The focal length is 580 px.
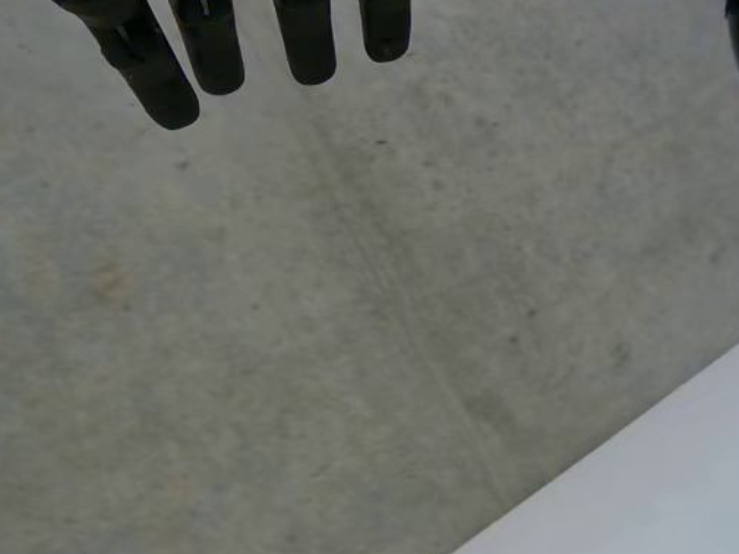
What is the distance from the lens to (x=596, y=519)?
476 millimetres

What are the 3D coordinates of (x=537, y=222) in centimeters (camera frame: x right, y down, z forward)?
(20.4, -6.6, 68.5)

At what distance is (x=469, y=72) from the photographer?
71.3 cm

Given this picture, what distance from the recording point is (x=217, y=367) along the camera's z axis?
58.1 centimetres

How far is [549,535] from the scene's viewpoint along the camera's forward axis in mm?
498

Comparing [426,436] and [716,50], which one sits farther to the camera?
[716,50]

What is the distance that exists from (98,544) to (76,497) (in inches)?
1.83

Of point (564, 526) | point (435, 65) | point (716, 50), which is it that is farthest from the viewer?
point (716, 50)

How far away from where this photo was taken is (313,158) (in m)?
0.648

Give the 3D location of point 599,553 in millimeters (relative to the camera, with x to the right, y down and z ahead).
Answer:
(173, 209, 420)

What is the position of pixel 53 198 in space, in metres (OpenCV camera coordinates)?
(-0.313, -0.079, 0.586)

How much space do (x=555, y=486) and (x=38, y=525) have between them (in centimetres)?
49.8

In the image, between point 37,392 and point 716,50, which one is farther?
point 716,50

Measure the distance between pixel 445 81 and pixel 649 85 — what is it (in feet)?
0.975

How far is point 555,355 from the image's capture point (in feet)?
2.143

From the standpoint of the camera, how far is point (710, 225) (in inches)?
28.92

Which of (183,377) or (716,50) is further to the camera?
(716,50)

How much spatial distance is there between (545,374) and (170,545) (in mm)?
422

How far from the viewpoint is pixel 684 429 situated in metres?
0.557

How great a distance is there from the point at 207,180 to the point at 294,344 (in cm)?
19.8

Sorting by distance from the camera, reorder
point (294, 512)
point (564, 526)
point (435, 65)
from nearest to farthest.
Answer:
point (564, 526) < point (294, 512) < point (435, 65)

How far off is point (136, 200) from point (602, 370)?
1.800ft

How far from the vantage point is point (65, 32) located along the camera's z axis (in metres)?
0.625
